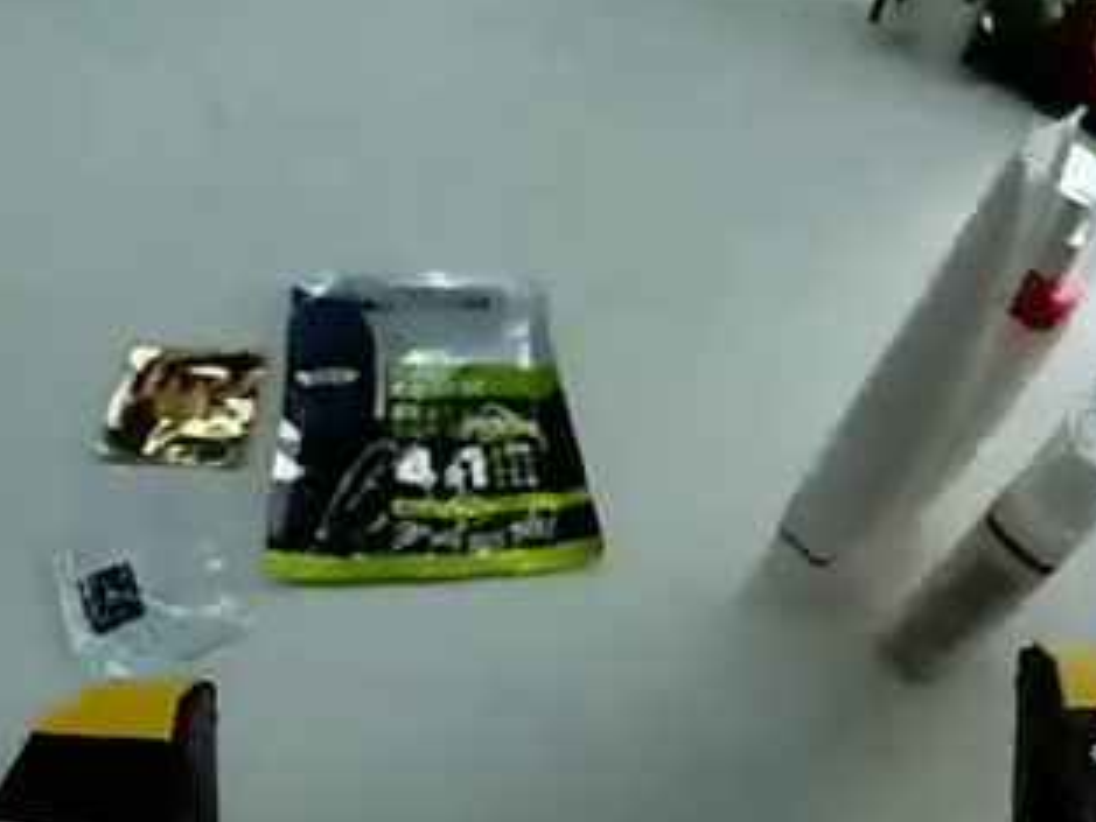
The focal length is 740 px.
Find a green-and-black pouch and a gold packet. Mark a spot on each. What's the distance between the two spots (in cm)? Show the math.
Green-and-black pouch: at (418, 431), depth: about 27.8 cm
Gold packet: at (183, 404), depth: about 26.5 cm
Offset across the image: about 9.9 cm
Depth offset = 27.8 - 26.5 = 1.3 cm
Straight-line distance = sqrt(offset across the image^2 + depth offset^2) = sqrt(9.9^2 + 1.3^2) = 10.0 cm
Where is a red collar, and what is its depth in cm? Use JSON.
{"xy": [1041, 299], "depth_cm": 20.0}
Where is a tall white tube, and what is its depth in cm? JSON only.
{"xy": [919, 362], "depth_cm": 17.3}
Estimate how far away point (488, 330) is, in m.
0.328
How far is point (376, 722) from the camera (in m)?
0.194
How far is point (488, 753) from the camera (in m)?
0.194
